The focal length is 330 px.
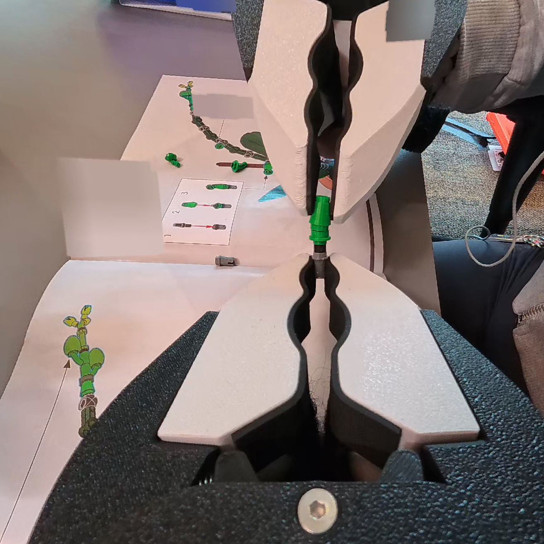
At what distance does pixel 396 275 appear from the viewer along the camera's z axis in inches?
7.22

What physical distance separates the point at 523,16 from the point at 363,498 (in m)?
0.295

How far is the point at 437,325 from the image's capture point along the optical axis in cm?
8.4

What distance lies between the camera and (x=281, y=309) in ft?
0.315

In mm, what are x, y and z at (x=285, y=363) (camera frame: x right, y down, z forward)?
(4, 22, 79)

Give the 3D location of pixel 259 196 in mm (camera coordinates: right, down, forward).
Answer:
(-6, -49, 223)

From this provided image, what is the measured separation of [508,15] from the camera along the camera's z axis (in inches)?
7.89

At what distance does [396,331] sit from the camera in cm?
8.4

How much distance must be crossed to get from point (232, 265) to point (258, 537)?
153mm

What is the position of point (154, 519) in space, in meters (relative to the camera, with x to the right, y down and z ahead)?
(-0.017, 0.036, 0.051)

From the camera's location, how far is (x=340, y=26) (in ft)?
0.485

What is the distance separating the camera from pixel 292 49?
4.87 inches

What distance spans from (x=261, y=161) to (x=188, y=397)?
19.8 cm

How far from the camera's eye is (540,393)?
0.203m

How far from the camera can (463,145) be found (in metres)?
1.275
